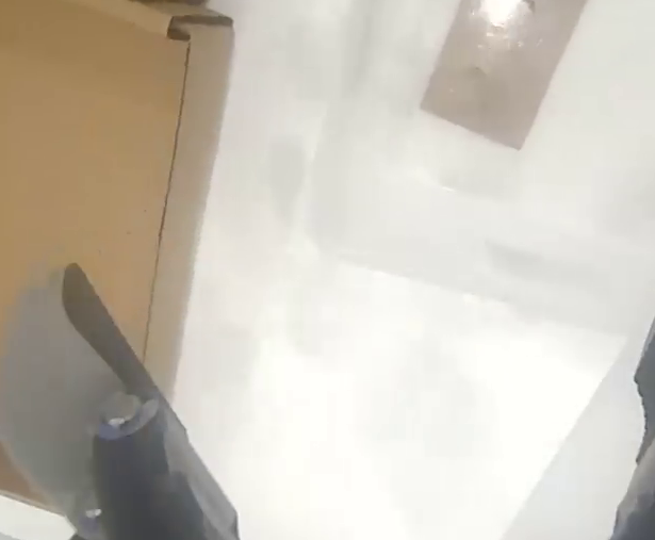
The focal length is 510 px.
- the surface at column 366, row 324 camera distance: 33.1cm
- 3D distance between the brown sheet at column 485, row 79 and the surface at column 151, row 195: 20.4cm
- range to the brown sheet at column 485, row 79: 25.5cm
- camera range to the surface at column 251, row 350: 35.9cm
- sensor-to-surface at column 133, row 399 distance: 9.3cm
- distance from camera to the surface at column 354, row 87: 27.3cm
